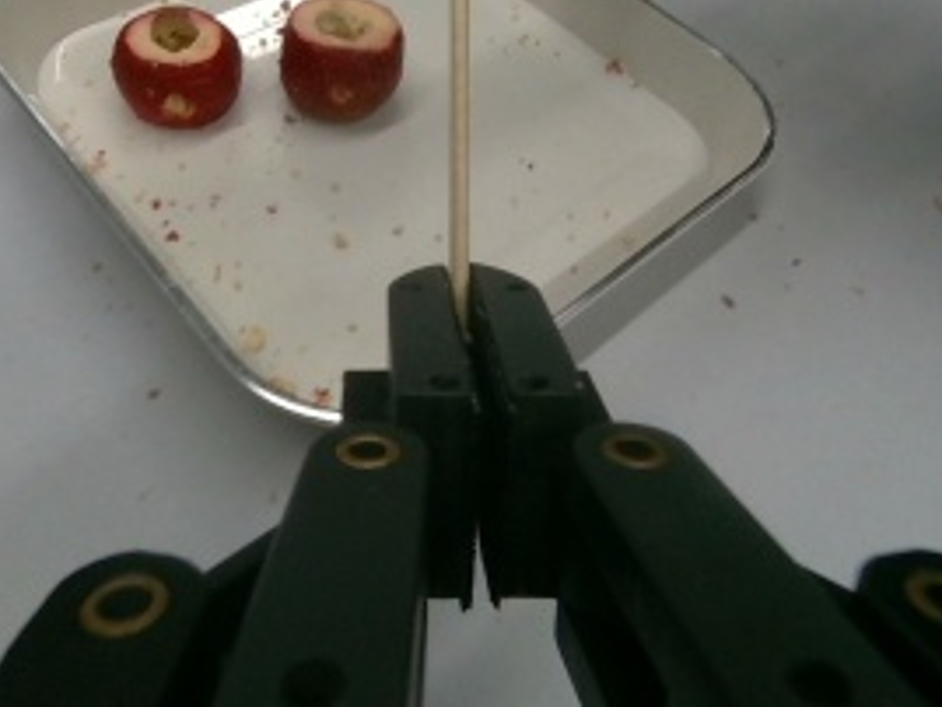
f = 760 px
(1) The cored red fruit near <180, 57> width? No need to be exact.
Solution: Width-wise, the cored red fruit near <180, 57> comes in at 3 cm.
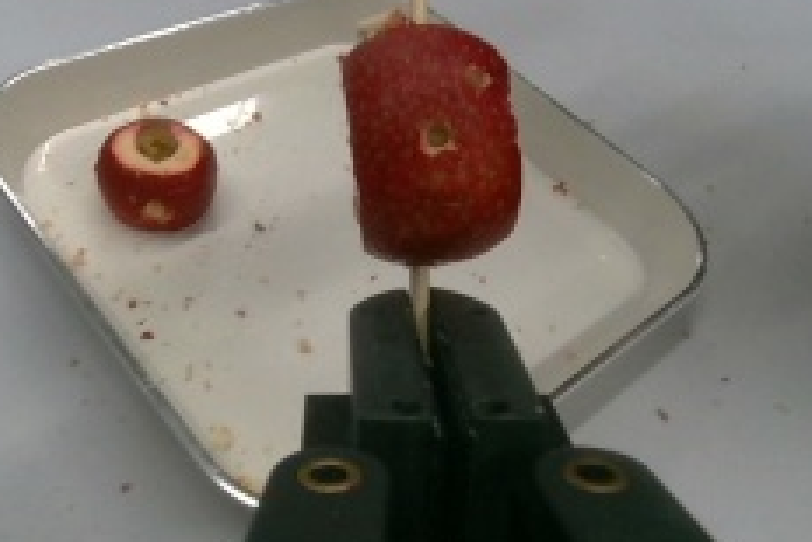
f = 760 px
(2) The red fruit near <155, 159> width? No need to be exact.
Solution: Width-wise, the red fruit near <155, 159> comes in at 3 cm.
